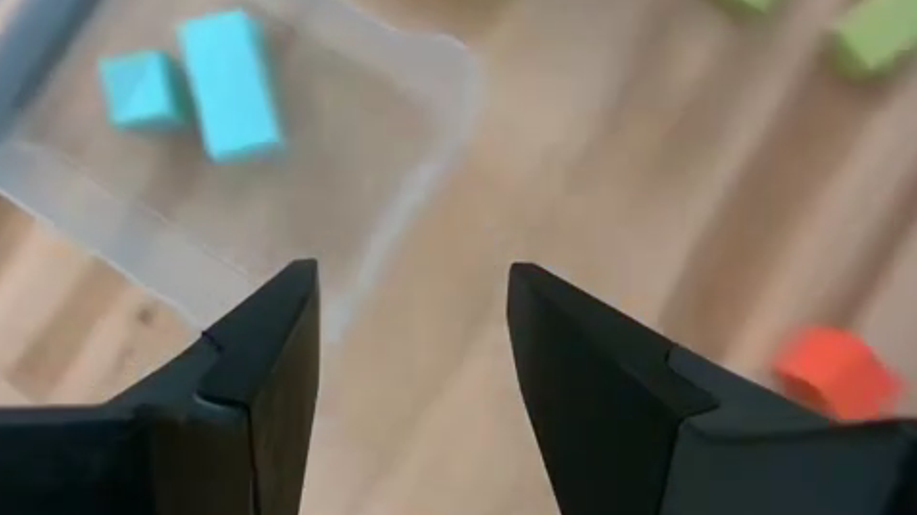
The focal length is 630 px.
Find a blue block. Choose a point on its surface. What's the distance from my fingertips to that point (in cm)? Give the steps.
Where the fingertips would meet: pixel (433, 295), depth ≈ 11.0 cm
Blue block: pixel (220, 37), depth ≈ 26.0 cm
Forward = object depth - fingertip depth = 26.0 - 11.0 = 15.0 cm
Right of the fingertips ≈ -7.5 cm
Down from the fingertips ≈ -8.1 cm
Straight-line distance = √(forward² + right² + down²) = √(15.0² + (-7.5)² + (-8.1)²) = 18.6 cm
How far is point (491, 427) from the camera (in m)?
0.293
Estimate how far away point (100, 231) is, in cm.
30.4
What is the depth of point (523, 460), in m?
0.291
